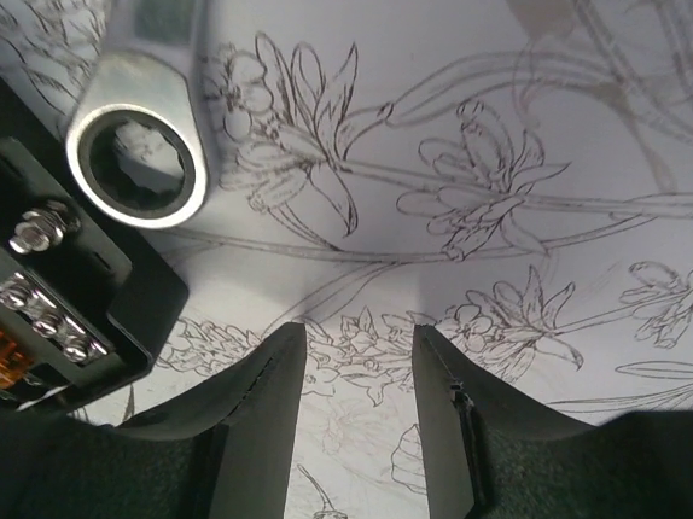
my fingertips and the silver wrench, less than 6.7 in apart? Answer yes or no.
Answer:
yes
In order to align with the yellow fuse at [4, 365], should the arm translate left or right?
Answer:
left
